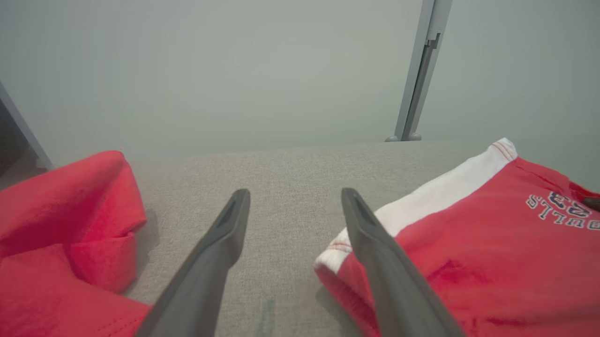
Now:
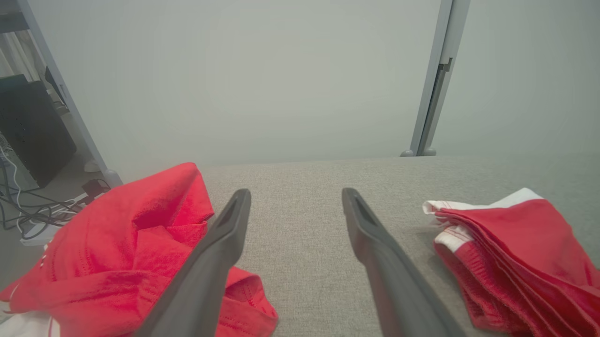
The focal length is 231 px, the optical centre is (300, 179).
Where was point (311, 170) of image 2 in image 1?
[285, 158]
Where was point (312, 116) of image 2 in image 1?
[288, 99]
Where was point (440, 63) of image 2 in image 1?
[427, 40]
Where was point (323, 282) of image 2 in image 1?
[298, 316]
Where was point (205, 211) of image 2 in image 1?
[132, 218]
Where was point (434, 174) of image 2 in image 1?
[429, 161]
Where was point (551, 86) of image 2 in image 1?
[538, 67]
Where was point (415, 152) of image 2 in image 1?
[400, 138]
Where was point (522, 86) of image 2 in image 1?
[510, 66]
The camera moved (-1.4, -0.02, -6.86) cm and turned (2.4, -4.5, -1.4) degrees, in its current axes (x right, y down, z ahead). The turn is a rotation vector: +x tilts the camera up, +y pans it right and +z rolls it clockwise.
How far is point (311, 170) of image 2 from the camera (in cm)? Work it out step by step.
Same point in image 1: (285, 158)
Lens distortion: small
With the camera's turn undone = (285, 158) rotated by (-2.4, 4.5, 1.4) degrees = (304, 168)
Shift in x = 304 − 311 = -7 px, too small to triangulate
Estimated depth ≈ 40.9 cm
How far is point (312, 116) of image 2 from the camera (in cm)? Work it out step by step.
Same point in image 1: (288, 99)
Lens distortion: small
With the camera's turn undone = (288, 99) rotated by (-2.4, 4.5, 1.4) degrees = (308, 110)
Shift in y = 110 − 116 = -6 px, too small to triangulate
Estimated depth ≈ 66.9 cm
